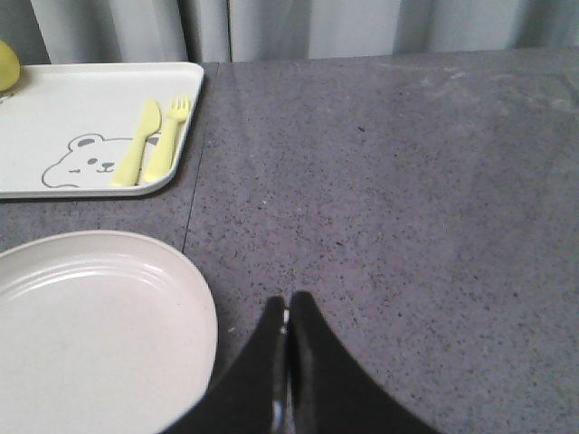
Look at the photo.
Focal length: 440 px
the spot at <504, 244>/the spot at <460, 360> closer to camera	The spot at <460, 360>
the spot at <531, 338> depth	28.6 centimetres
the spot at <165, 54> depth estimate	61.7 centimetres
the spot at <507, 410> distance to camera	25.2 centimetres
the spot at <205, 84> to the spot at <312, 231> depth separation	20.9 centimetres
